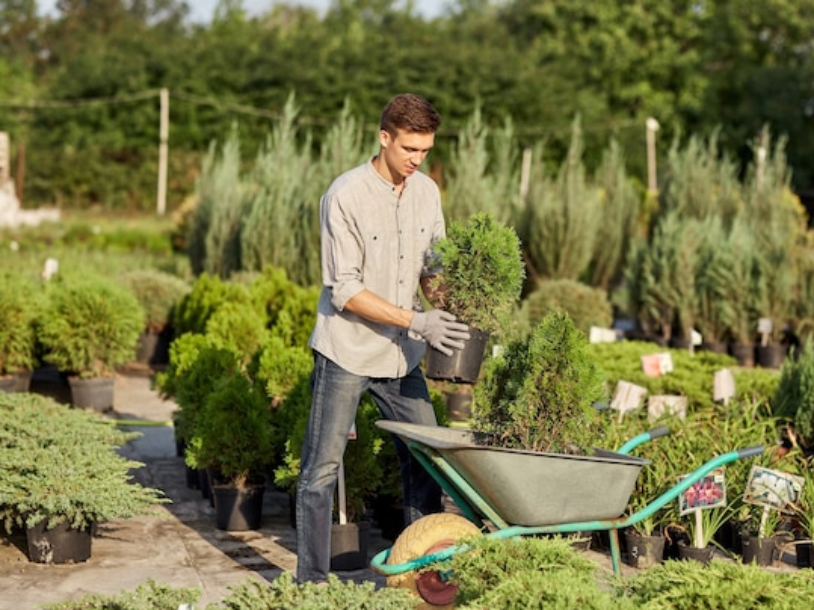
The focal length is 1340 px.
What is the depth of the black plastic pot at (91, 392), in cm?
933.6
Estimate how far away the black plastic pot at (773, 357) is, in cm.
1192.2
